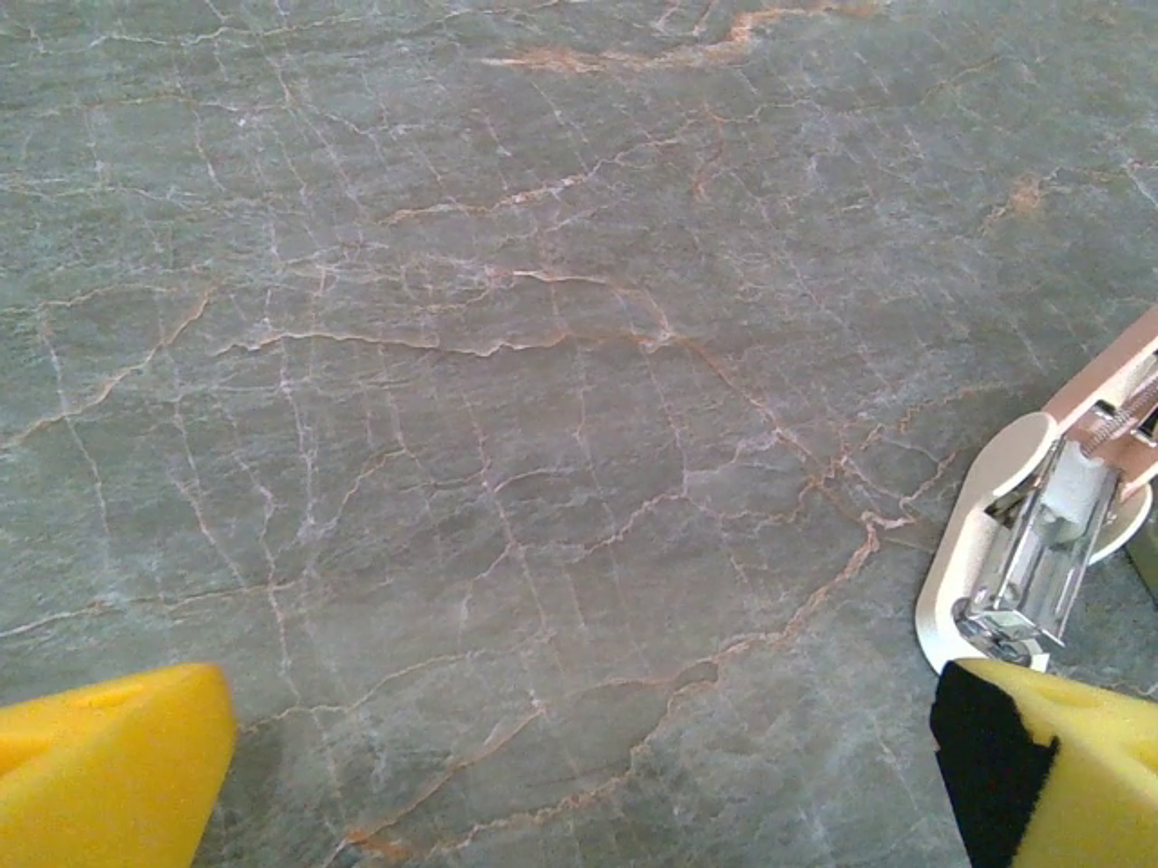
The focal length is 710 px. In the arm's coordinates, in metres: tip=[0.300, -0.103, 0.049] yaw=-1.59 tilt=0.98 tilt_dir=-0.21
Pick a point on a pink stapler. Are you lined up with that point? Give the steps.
Pink stapler: pixel (1055, 496)
Where the gripper would land if it went straight down: (520, 733)
Gap right in the image ≈ 0.114 m
Gap up in the image ≈ 0.049 m
Image right, in the arm's axes = (cos(yaw), sin(yaw)) = (cos(-1.59), sin(-1.59)) = (-0.019, -1.000)
Image up, in the arm's axes = (-sin(yaw), cos(yaw)) = (1.000, -0.019)
Move = gap right * image right + gap up * image up = 0.114 * (-0.019, -1.000) + 0.049 * (1.000, -0.019) = (0.047, -0.115) m
Goal = tip + move = (0.300, -0.103) + (0.047, -0.115) = (0.347, -0.218) m
Distance to move = sqrt(0.047^2 + (-0.115)^2) = 0.124 m
Lined up (within 0.02 m)? 0.124 >= 0.02, so no
